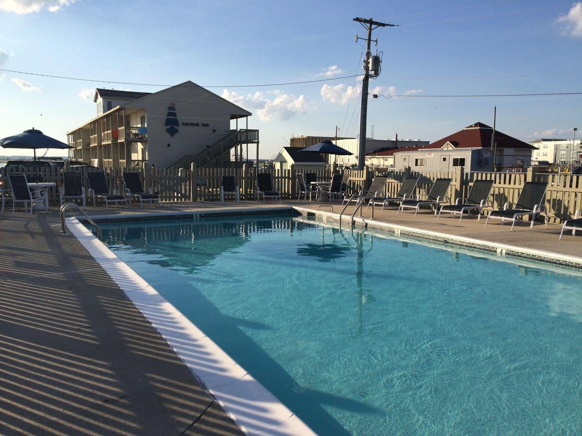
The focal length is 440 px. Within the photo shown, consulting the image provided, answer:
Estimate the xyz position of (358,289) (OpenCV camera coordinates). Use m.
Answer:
(0.92, 0.97, 6.01)

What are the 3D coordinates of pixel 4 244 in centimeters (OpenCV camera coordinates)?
(-448, 42, 693)

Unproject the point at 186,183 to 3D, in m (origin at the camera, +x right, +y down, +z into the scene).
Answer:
(-3.59, -1.20, 15.15)

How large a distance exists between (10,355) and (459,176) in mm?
11574

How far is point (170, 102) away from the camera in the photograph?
28.2 metres

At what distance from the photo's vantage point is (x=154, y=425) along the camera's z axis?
224 cm

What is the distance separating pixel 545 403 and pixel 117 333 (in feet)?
10.6

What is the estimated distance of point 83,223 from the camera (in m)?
10.6

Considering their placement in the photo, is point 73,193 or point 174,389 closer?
point 174,389

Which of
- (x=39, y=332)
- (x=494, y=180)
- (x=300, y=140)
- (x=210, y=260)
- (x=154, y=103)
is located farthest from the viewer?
(x=300, y=140)

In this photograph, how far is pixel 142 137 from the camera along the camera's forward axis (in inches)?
1104

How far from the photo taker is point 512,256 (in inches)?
287

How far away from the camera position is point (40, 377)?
271 cm

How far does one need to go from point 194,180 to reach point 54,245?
8.34 meters

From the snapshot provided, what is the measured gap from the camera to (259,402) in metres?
2.50

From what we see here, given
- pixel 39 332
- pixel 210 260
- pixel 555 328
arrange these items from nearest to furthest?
pixel 39 332 → pixel 555 328 → pixel 210 260

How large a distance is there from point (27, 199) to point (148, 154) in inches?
685

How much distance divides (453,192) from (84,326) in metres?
11.1

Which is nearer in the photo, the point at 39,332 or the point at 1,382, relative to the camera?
the point at 1,382

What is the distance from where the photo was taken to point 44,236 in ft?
25.4

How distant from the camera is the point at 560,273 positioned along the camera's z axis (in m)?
6.42

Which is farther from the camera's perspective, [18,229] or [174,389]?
[18,229]

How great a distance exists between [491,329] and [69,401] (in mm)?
3994
